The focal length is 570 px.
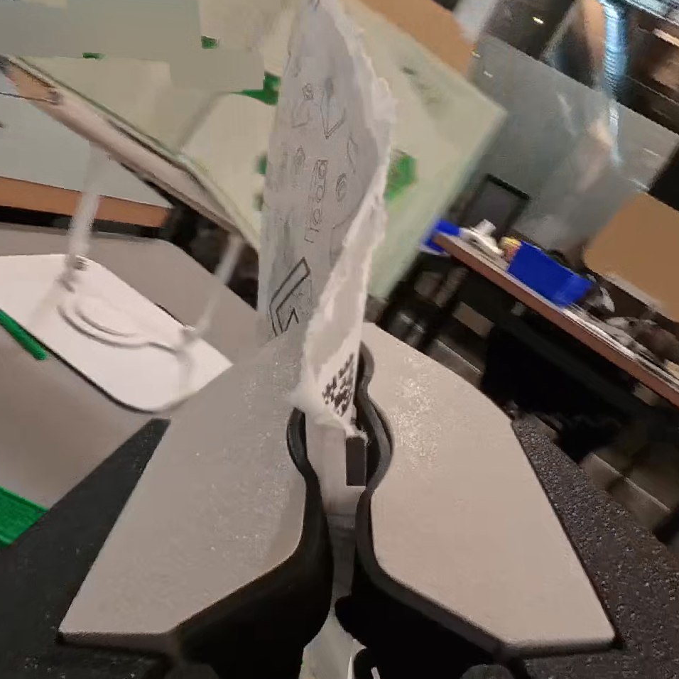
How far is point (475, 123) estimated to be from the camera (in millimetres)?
464

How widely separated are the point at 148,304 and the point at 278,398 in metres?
0.554

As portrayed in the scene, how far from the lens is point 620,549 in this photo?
7.2 centimetres

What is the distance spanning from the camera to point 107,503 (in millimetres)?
78

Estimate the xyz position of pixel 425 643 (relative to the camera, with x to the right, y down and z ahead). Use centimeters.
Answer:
(1.0, 3.6, 6.6)

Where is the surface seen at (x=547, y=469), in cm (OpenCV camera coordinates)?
(3.1, 2.0, 8.5)

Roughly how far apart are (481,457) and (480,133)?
42.9cm

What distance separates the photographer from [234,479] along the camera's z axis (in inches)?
3.25

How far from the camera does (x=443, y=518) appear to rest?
76 millimetres

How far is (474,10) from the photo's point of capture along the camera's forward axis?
380.3 centimetres

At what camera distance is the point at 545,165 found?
380.1 cm

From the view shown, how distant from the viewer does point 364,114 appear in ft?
0.304

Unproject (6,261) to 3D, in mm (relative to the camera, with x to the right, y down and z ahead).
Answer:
(-313, -70, 544)

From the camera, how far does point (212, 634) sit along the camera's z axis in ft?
0.204

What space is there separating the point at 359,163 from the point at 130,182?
79.7 cm
